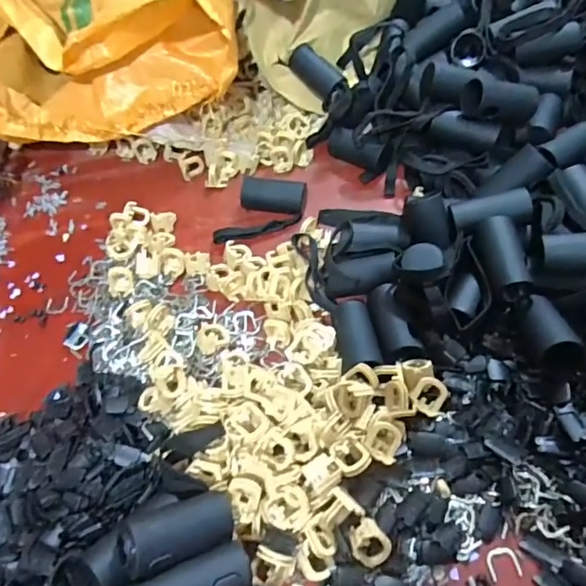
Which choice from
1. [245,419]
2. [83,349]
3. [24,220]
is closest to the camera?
[245,419]

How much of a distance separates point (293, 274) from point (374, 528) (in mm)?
208

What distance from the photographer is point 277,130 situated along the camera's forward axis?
517 mm

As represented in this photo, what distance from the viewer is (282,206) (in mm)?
470

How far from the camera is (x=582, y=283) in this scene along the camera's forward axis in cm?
36.8

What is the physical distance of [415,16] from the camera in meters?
0.54

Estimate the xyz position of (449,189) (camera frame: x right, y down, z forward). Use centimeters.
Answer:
(14.6, -9.7, 46.0)

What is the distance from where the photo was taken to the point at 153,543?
270 millimetres

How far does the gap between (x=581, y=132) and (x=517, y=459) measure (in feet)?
0.94

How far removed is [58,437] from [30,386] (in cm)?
7.8

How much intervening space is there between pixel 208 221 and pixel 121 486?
0.25 meters

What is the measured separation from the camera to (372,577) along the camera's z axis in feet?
1.01

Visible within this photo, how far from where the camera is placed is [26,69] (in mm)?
613

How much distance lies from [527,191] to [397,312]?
143 mm

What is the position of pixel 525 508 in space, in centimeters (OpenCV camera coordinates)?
(15.0, 13.9, 31.9)

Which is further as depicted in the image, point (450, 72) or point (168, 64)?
point (168, 64)

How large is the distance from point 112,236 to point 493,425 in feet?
1.21

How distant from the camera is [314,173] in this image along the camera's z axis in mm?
514

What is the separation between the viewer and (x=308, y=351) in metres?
0.37

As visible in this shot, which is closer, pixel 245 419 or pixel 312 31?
pixel 245 419

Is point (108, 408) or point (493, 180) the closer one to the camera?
point (108, 408)

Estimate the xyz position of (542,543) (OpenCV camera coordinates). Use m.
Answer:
(0.157, 0.157, 0.310)

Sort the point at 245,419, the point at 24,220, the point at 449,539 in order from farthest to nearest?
1. the point at 24,220
2. the point at 245,419
3. the point at 449,539
